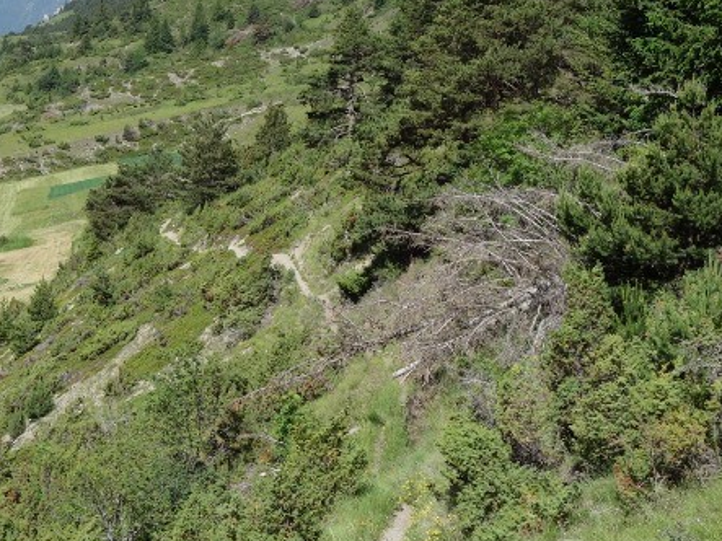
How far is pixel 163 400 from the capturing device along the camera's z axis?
21.0m

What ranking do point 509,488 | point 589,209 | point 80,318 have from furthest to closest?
point 80,318 > point 589,209 > point 509,488

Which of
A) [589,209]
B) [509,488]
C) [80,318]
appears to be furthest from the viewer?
[80,318]

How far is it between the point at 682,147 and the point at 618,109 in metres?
9.66

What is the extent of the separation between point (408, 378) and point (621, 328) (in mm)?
5436

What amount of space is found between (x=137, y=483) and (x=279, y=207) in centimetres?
2812

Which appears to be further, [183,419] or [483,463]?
[183,419]

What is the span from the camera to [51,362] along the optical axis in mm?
36275

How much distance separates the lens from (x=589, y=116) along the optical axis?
24088 millimetres

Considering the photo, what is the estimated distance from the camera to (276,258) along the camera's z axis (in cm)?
3632

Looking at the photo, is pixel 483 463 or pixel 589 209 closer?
pixel 483 463

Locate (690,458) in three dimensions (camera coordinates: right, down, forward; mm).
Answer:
(3785, 2226, 10784)

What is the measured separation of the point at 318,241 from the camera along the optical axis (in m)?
35.7

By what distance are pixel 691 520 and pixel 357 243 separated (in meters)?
22.5

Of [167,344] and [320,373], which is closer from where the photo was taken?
[320,373]

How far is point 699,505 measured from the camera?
9.60 m

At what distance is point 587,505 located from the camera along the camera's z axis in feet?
36.9

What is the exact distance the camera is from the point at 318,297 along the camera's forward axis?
29.8 meters

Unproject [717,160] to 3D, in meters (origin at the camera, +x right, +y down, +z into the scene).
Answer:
(5.78, -1.93, 14.85)

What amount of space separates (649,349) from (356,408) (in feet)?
27.3

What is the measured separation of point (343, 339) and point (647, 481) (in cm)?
1206

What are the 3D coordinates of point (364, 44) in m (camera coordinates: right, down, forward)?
(-0.08, -14.10, 49.09)

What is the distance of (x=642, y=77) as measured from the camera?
22951 millimetres
